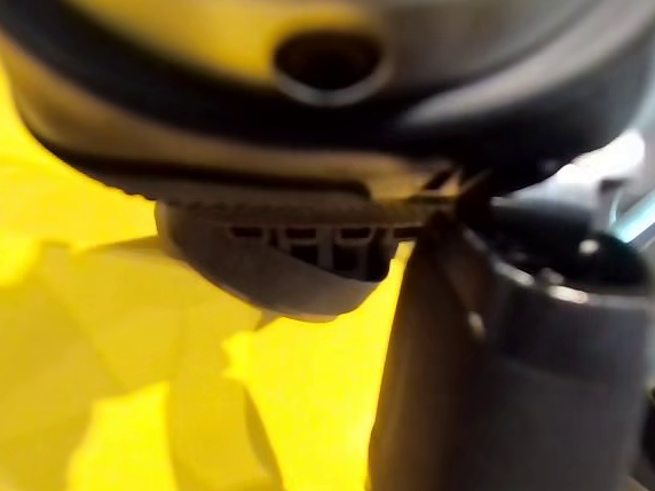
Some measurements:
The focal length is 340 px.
- The spot at column 252, row 270: how much farther than the spot at column 55, row 148? In centimeters, please. Leave out the unit.
= 6.0
